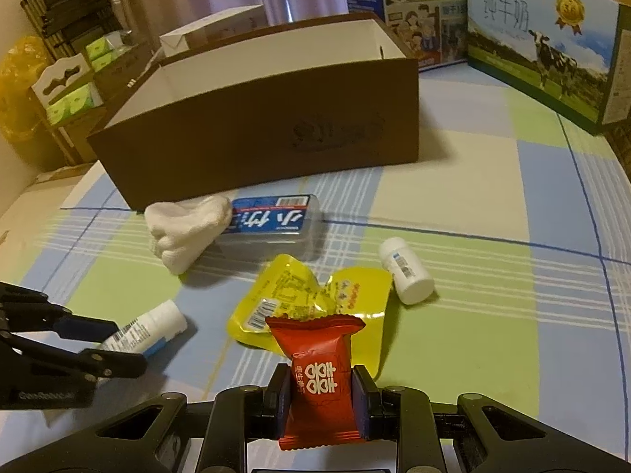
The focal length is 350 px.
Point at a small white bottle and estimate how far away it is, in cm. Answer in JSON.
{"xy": [414, 283], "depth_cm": 23.1}
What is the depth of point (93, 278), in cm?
32.8
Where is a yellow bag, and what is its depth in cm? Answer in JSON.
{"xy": [286, 289], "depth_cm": 26.1}
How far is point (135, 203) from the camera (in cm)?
37.0
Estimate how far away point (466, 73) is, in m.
0.47
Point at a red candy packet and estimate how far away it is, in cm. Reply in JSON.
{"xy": [317, 346], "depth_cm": 13.8}
